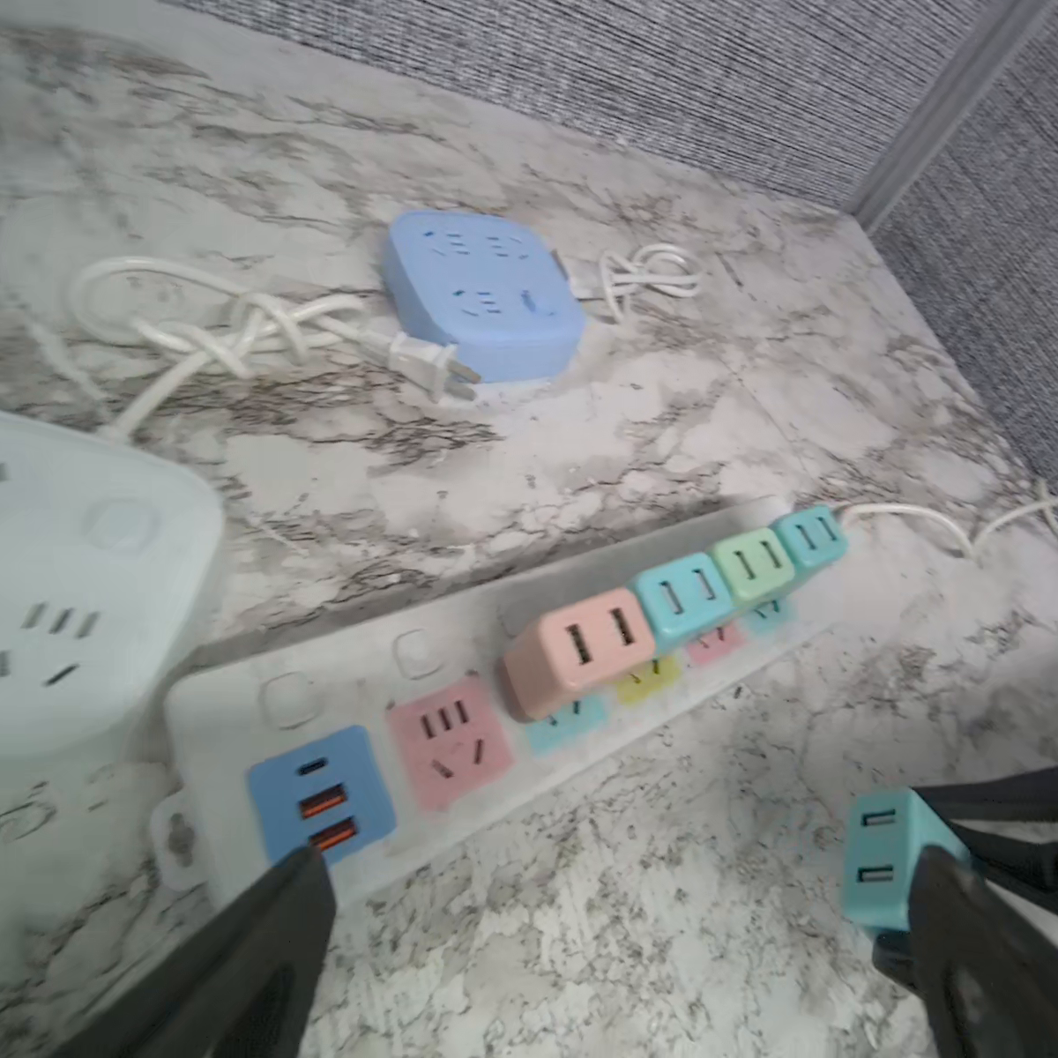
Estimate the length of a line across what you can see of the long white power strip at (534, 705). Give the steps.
Physical size ≈ 29.1 cm
Endpoints: (151, 825), (833, 613)
Size in pixels = √((833 - 151)² + (825 - 613)²) = 714 px
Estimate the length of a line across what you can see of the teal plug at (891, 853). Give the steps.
Physical size ≈ 3.8 cm
Endpoints: (843, 905), (932, 809)
Size in pixels = √((932 - 843)² + (905 - 809)²) = 131 px
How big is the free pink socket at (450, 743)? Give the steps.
Physical size ≈ 3.3 cm
Endpoints: (403, 763), (499, 723)
Size in pixels = √((499 - 403)² + (763 - 723)²) = 104 px
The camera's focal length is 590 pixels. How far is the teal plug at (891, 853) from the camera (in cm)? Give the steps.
Depth = focal length · physical size / size in pixels = 590 · 3.8 / 131 = 17.1 cm
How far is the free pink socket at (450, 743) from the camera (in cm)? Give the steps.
Depth = focal length · physical size / size in pixels = 590 · 3.3 / 104 = 18.7 cm
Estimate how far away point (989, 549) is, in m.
0.476
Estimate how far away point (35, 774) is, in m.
0.172
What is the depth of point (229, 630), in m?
0.211
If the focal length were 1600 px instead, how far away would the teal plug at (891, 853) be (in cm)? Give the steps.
Depth = focal length · physical size / size in pixels = 1600 · 3.8 / 131 = 46.4 cm
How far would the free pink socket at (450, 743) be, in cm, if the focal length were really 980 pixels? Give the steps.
Depth = focal length · physical size / size in pixels = 980 · 3.3 / 104 = 31.1 cm
